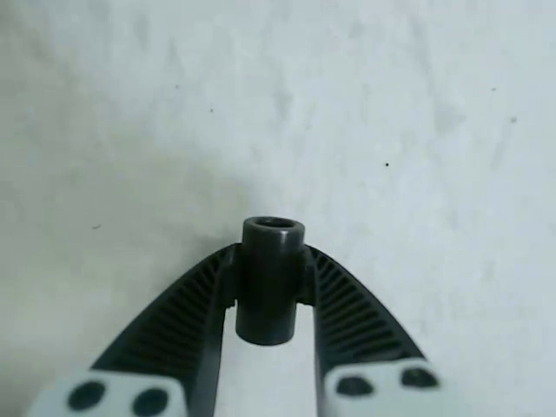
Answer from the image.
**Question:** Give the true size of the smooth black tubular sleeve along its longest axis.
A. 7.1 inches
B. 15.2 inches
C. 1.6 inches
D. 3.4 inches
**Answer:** C.

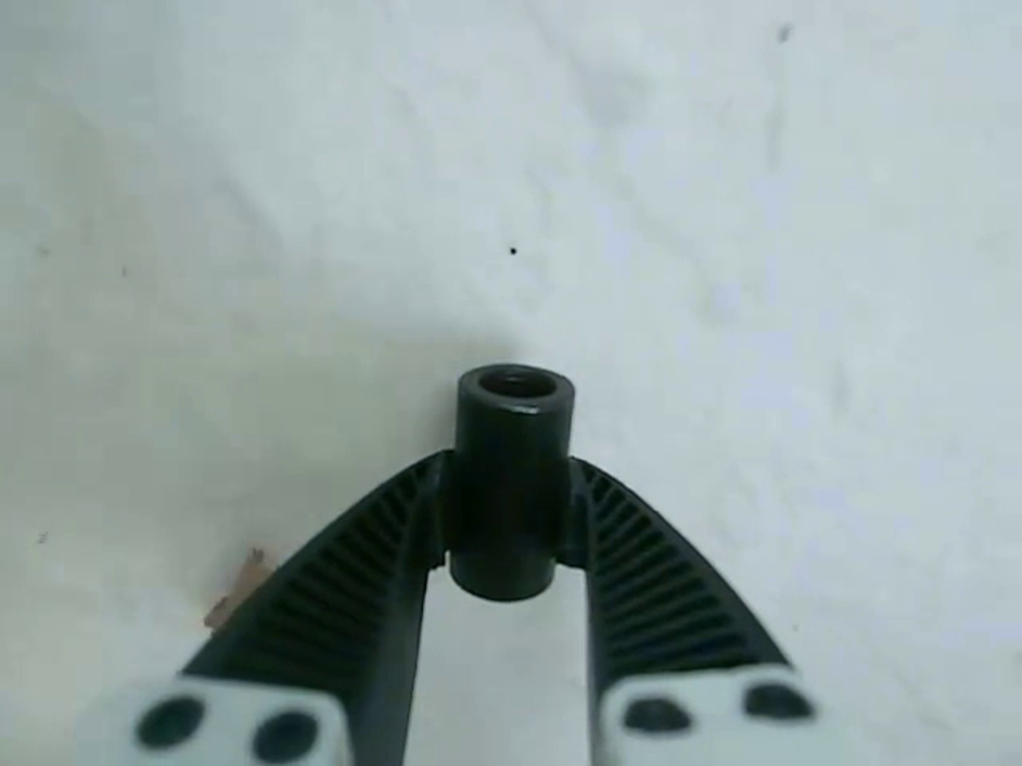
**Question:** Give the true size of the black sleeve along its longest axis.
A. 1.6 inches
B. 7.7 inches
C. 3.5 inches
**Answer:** A.

